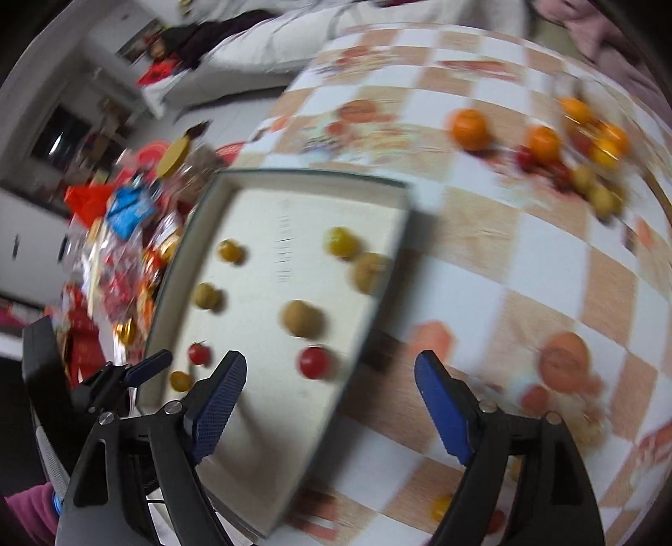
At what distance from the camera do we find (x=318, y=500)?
6.12 inches

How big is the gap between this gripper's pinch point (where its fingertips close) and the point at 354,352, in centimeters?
1.8

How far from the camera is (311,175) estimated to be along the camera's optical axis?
0.194 m

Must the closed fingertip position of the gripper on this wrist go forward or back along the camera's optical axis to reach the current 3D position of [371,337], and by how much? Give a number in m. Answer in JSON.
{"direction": "forward", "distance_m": 0.045}

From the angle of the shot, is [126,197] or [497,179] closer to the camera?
[497,179]

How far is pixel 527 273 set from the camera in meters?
0.140

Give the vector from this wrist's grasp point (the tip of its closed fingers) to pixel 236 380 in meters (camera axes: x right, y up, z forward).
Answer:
(-0.041, -0.004, -0.029)

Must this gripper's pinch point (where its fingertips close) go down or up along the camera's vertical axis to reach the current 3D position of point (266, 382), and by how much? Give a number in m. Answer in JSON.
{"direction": "down", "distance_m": 0.039}

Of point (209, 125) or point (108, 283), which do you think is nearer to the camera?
point (108, 283)

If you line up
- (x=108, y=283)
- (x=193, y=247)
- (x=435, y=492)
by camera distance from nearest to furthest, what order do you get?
1. (x=435, y=492)
2. (x=193, y=247)
3. (x=108, y=283)

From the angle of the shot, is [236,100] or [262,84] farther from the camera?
[236,100]

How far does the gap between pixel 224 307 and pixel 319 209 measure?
124 mm

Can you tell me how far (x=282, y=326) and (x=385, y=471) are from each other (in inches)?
5.35

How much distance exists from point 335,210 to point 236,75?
1423 mm

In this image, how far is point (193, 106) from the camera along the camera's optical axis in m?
1.821

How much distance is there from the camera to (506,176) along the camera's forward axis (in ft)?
0.522

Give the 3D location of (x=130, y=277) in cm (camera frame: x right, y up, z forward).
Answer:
(-45.6, 2.1, 46.3)

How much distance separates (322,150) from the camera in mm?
236

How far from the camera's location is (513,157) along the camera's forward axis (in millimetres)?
158

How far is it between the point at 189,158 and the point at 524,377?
601 mm

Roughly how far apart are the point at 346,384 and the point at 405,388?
1.70 inches

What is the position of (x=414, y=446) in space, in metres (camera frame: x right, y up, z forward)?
(0.057, -0.108, 0.144)

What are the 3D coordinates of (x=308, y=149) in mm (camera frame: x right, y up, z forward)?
(-23, 144, 244)

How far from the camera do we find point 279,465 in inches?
6.70

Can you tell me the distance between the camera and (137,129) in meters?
2.833

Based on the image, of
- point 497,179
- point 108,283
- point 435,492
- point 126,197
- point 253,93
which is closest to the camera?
point 435,492

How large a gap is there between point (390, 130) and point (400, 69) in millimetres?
127
